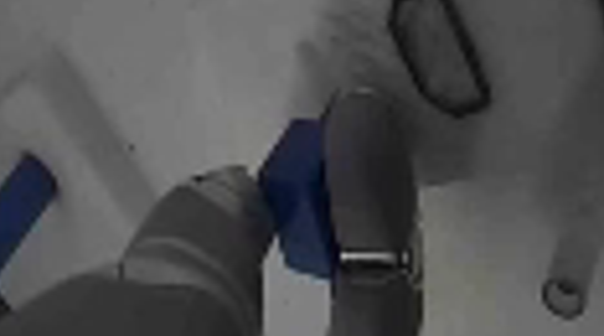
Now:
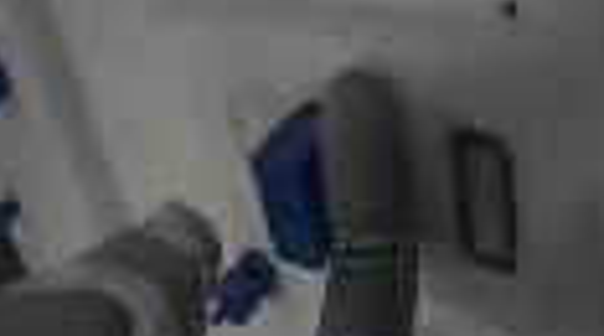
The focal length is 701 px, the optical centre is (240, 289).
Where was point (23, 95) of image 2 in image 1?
[71, 184]
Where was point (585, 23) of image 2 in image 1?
out of view
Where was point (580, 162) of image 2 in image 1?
out of view
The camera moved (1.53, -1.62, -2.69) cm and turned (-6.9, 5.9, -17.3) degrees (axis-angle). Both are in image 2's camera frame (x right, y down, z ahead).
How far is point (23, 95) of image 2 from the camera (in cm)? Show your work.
In image 1: (71, 184)
Lens distortion: too large to triangulate
Estimated depth ≈ 23.8 cm
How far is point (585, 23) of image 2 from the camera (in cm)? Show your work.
In image 1: out of view, so can't triangulate
Estimated depth ≈ 9.8 cm
